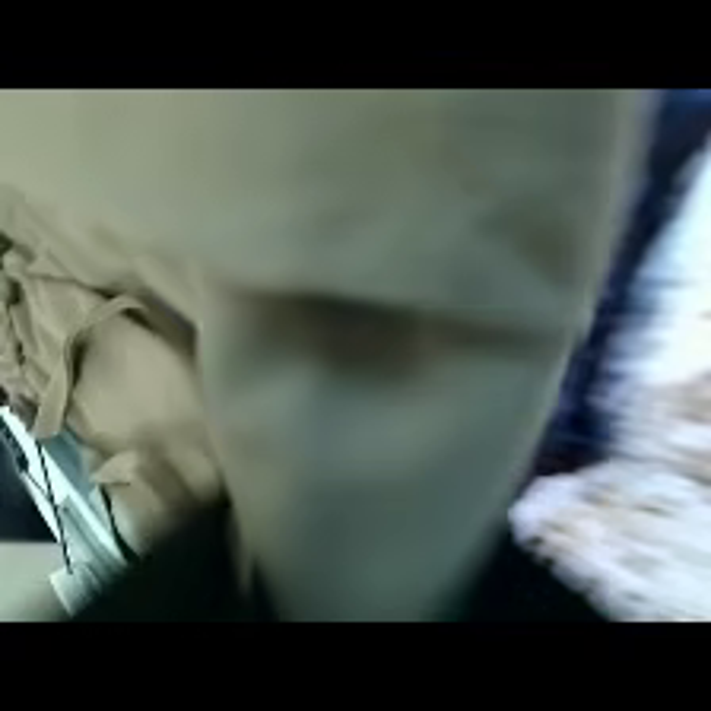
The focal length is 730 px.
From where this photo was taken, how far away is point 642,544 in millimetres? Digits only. 106
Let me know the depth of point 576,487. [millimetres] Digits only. 111
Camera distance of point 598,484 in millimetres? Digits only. 108
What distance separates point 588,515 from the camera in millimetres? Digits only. 112
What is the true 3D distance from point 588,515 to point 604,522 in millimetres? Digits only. 3
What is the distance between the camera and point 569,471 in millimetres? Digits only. 110
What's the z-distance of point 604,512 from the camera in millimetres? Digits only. 109
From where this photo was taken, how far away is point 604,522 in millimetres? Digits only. 110
